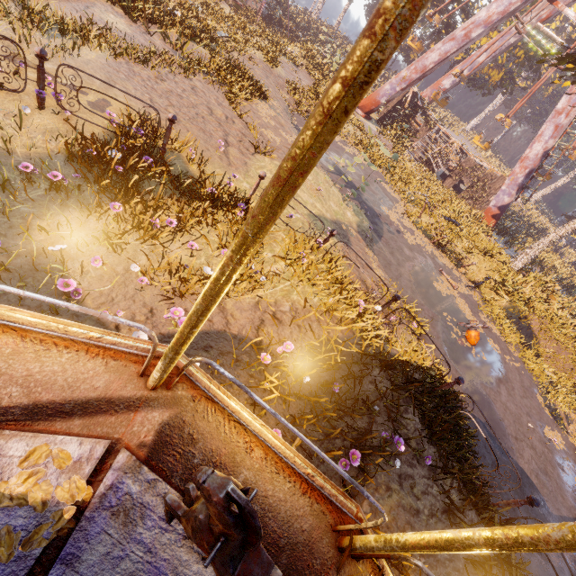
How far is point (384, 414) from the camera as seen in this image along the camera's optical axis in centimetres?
471

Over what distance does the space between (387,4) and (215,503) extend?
1.74 m

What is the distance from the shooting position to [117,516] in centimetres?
173

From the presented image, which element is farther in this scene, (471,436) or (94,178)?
(471,436)

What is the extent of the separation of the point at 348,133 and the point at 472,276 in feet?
39.6

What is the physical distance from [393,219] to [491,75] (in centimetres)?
3065

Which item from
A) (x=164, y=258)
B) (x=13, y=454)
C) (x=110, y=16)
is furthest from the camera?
(x=110, y=16)

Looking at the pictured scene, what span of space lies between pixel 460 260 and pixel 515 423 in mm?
8632

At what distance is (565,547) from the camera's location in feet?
4.10

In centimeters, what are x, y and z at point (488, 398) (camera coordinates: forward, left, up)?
(874, -608, -335)

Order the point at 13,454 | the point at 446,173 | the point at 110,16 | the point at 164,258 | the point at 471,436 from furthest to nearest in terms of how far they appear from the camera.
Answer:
the point at 446,173 → the point at 110,16 → the point at 471,436 → the point at 164,258 → the point at 13,454

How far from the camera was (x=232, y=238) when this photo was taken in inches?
217

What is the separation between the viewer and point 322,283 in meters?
5.17

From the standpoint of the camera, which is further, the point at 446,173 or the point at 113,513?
the point at 446,173

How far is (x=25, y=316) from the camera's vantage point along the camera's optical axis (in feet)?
6.31

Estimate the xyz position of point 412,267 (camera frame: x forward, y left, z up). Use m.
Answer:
(11.78, -5.10, 0.83)

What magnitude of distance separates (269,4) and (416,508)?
1874 inches

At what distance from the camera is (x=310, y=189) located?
952cm

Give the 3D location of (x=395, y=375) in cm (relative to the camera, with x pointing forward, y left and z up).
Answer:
(547, -204, -167)

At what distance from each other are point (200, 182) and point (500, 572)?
8.07 meters

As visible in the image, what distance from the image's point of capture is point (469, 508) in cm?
447

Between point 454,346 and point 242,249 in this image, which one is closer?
point 242,249

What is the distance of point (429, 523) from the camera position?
4.00 meters
